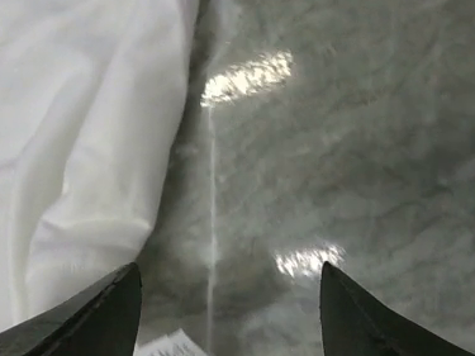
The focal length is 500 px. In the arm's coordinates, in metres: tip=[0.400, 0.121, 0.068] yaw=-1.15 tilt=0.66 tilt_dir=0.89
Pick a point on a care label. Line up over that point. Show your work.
Care label: pixel (175, 355)
Spot straight below the gripper: (278, 225)
Error right in the picture ≈ -0.024 m
Error up in the picture ≈ -0.037 m
Picture right, in the arm's axes = (cos(yaw), sin(yaw)) = (cos(-1.15), sin(-1.15)) = (0.408, -0.913)
Picture up, in the arm's axes = (-sin(yaw), cos(yaw)) = (0.913, 0.408)
Move = error right × picture right + error up × picture up = -0.024 × (0.408, -0.913) + (-0.037) × (0.913, 0.408) = (-0.044, 0.007) m
Goal = tip + move = (0.400, 0.121) + (-0.044, 0.007) = (0.356, 0.128) m
Length of the move = √((-0.044)² + 0.007²) = 0.045 m
Already lined up (within 0.02 m)? 0.045 ≥ 0.02, so no
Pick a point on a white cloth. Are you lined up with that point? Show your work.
White cloth: pixel (12, 48)
Spot straight below the gripper: (278, 225)
Error right in the picture ≈ -0.118 m
Error up in the picture ≈ 0.068 m
Picture right, in the arm's axes = (cos(yaw), sin(yaw)) = (cos(-1.15), sin(-1.15)) = (0.408, -0.913)
Picture up, in the arm's axes = (-sin(yaw), cos(yaw)) = (0.913, 0.408)
Move = error right × picture right + error up × picture up = -0.118 × (0.408, -0.913) + 0.068 × (0.913, 0.408) = (0.014, 0.135) m
Goal = tip + move = (0.400, 0.121) + (0.014, 0.135) = (0.414, 0.256) m
Length of the move = √(0.014² + 0.135²) = 0.136 m
Lined up (within 0.02 m)? 0.136 ≥ 0.02, so no
